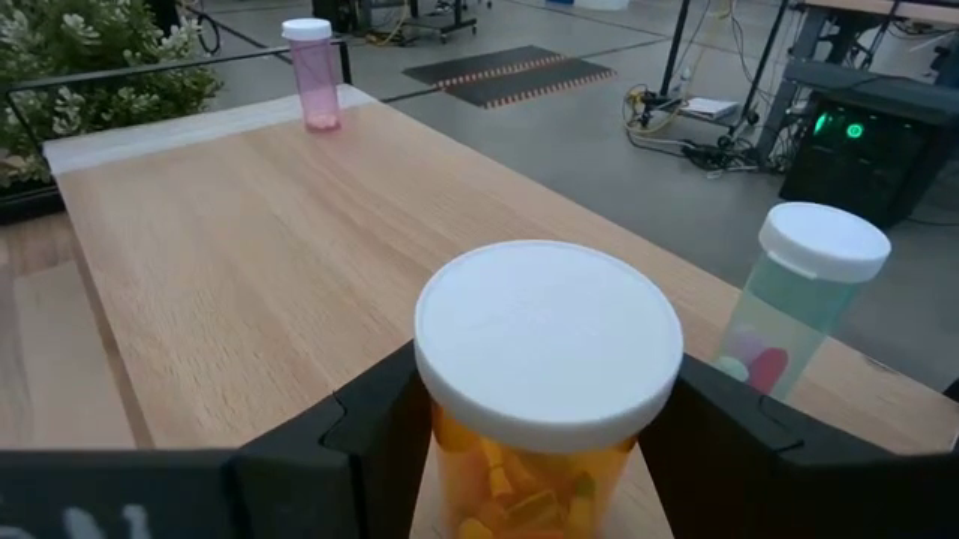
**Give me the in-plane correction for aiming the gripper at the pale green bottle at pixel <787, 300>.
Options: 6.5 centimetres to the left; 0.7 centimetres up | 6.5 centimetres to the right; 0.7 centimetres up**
6.5 centimetres to the right; 0.7 centimetres up

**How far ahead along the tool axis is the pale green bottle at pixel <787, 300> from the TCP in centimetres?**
1.5 centimetres

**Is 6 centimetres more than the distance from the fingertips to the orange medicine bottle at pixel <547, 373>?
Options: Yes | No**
Yes

